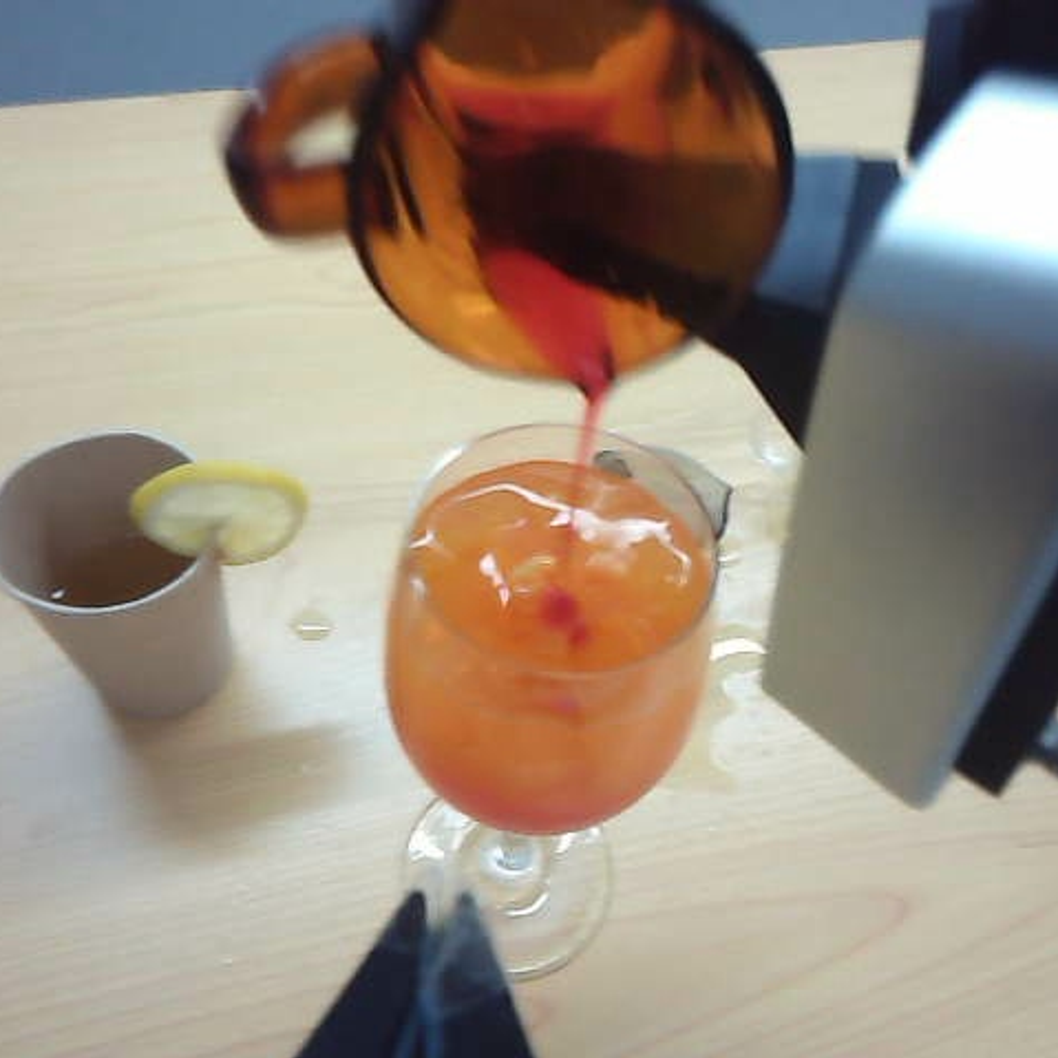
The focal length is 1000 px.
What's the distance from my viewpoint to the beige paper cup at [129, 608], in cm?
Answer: about 31.0 cm
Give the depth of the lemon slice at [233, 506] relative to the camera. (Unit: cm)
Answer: about 32.2 cm
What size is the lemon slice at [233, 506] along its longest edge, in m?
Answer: about 0.053 m
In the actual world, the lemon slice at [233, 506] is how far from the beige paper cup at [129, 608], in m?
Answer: about 0.044 m
